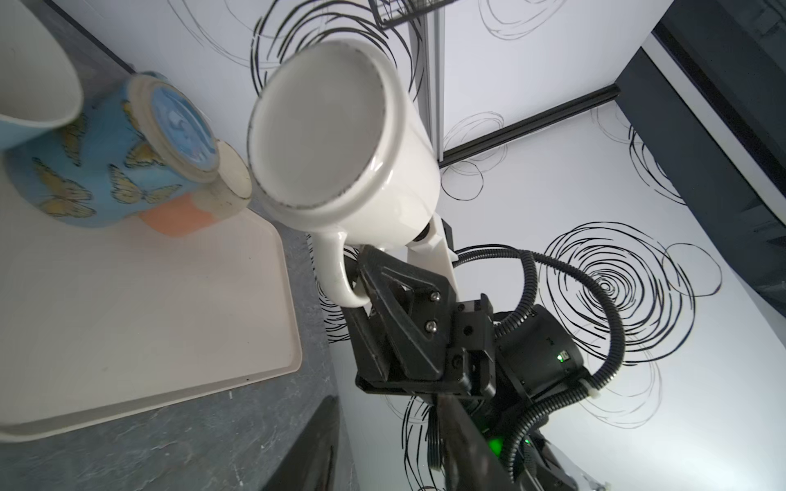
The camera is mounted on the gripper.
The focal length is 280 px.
the blue mug at pixel (85, 183) approach depth from fingertips: 14.8 cm.
fingertip-to-blue mug at pixel (85, 183) lateral offset: Left 22.7 cm.
wrist image vertical delta from the gripper axis to the blue mug at pixel (85, 183): Up 3.7 cm.
